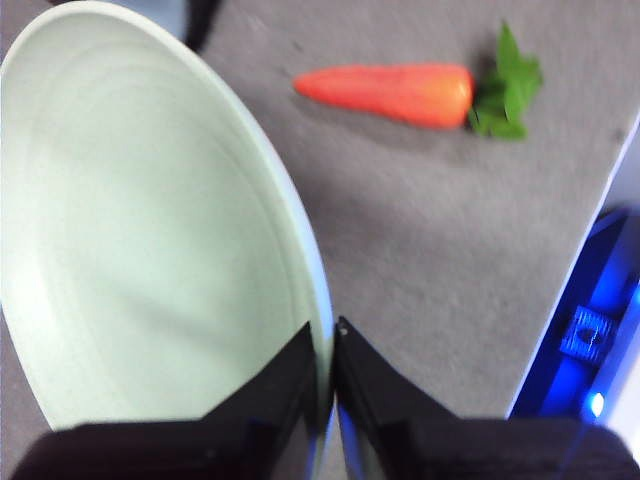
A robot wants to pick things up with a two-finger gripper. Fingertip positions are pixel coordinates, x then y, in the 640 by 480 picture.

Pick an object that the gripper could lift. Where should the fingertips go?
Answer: [[393, 138], [410, 61]]

